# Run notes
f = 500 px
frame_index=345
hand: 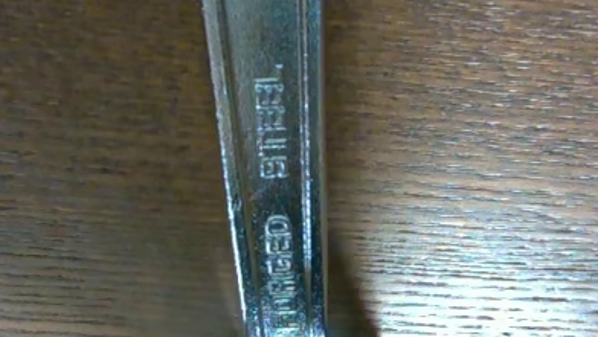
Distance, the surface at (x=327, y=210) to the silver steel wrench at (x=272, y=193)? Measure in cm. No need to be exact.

1 centimetre

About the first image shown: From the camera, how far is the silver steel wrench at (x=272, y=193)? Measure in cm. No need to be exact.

8 centimetres

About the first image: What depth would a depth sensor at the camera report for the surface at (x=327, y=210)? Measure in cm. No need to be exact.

9 centimetres

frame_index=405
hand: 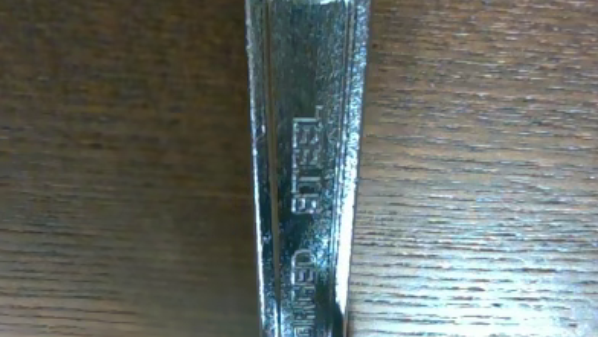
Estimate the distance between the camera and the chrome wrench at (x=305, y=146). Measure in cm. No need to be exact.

8 centimetres

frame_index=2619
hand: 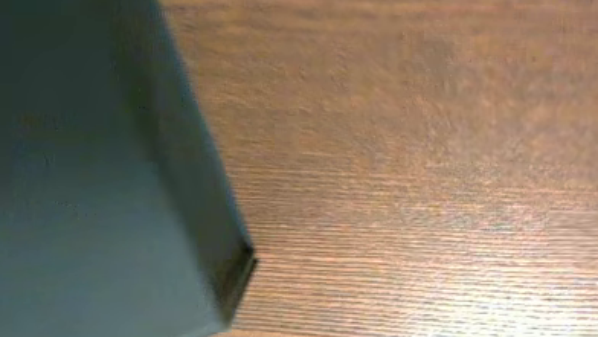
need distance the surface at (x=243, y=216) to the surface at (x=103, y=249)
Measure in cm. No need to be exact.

9 centimetres

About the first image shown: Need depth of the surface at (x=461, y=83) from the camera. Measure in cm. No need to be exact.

8 centimetres

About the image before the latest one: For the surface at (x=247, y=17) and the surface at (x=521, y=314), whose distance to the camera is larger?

The surface at (x=521, y=314)

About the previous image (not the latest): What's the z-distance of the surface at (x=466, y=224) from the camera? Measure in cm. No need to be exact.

9 centimetres

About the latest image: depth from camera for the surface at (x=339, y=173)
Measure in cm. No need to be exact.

22 centimetres

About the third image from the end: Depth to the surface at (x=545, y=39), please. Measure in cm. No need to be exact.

8 centimetres

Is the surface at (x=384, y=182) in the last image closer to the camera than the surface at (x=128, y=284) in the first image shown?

Nope

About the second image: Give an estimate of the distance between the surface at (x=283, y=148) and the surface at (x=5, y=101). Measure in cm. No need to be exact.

5 centimetres

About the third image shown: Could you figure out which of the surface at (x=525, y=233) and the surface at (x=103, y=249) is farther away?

The surface at (x=525, y=233)

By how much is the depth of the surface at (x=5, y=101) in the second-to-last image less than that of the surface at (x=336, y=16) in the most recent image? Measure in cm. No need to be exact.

13 centimetres

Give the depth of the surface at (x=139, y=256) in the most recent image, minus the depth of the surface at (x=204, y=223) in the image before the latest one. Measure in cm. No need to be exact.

5 centimetres

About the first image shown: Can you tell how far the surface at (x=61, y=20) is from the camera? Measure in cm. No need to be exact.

8 centimetres

